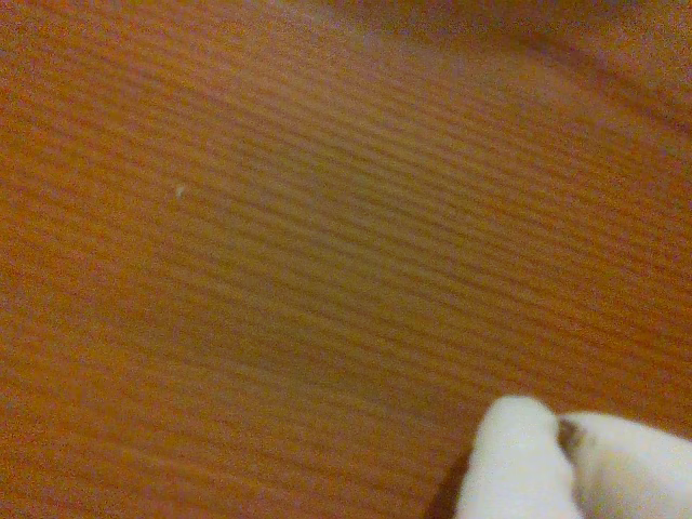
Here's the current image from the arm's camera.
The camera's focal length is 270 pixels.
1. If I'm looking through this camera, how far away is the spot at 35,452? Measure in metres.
0.074
